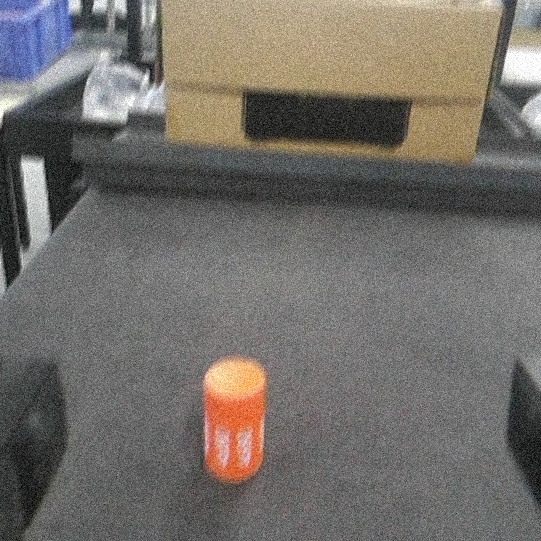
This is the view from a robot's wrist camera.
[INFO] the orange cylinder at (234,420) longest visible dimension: 4 inches.
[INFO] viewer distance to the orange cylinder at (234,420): 17 inches.
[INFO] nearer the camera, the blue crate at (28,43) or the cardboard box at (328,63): The cardboard box.
